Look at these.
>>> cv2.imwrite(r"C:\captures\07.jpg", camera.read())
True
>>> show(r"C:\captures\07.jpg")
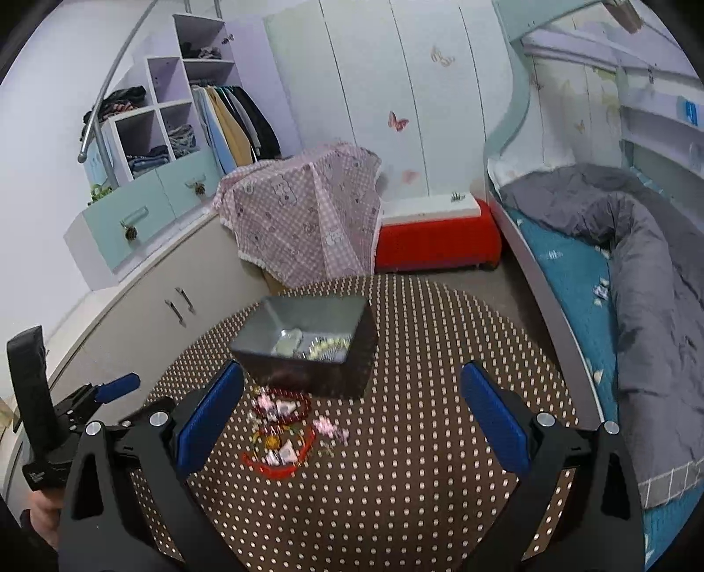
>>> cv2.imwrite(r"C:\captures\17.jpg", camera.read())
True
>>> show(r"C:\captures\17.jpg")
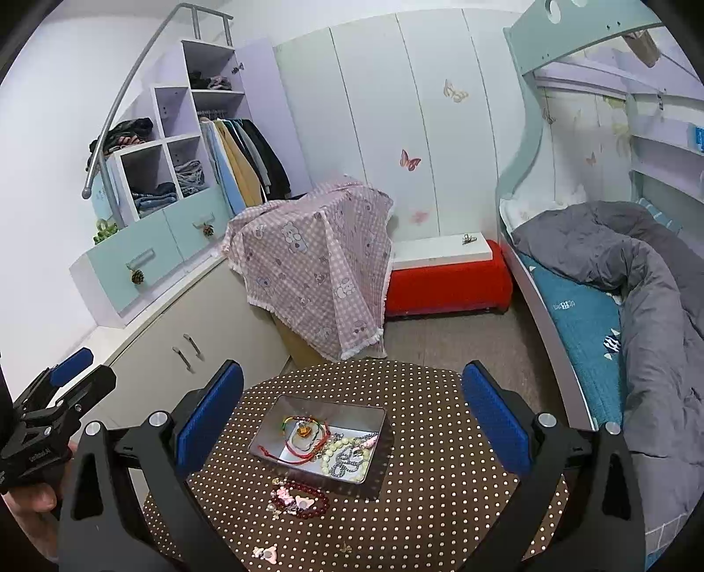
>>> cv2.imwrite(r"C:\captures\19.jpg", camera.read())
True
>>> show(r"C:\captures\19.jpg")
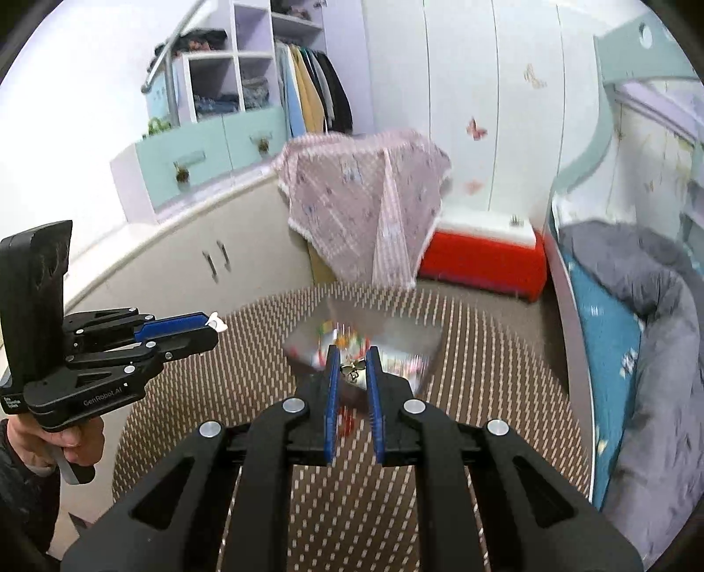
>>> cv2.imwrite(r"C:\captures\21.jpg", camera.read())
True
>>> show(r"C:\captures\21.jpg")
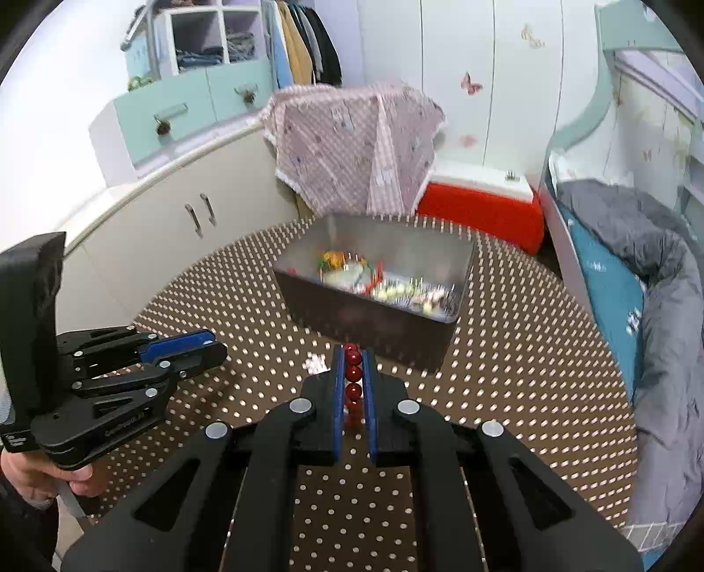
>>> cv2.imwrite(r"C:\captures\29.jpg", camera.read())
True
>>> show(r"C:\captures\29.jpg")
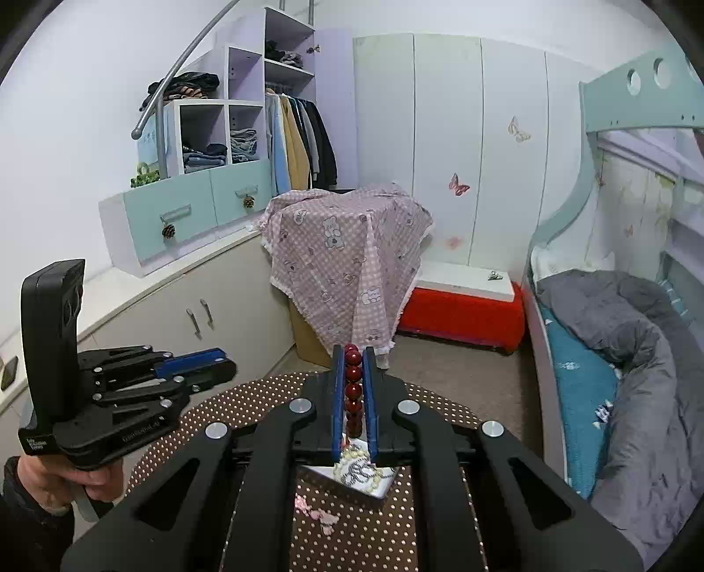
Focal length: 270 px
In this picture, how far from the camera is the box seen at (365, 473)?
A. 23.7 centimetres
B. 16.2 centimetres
A
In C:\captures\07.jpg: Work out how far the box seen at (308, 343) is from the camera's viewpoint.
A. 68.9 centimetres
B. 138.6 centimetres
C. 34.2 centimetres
C
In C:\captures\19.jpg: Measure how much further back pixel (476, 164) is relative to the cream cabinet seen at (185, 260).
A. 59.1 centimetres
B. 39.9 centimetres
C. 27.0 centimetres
A
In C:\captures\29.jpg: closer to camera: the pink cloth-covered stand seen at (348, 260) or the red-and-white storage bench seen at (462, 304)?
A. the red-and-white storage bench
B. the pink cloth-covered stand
B
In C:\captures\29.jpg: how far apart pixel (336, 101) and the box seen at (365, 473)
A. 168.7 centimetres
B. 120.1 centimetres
A
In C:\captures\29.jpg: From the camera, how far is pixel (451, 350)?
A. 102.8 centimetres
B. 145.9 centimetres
B
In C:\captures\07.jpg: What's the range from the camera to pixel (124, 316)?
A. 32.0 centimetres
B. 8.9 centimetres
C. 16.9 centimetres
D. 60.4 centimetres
D
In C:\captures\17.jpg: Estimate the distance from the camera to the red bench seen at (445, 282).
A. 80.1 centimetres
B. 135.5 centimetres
B
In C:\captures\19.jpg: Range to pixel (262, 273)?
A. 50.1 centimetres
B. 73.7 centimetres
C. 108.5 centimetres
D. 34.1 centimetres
C
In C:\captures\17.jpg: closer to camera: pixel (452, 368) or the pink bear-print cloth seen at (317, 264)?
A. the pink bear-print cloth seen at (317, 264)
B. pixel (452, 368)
A
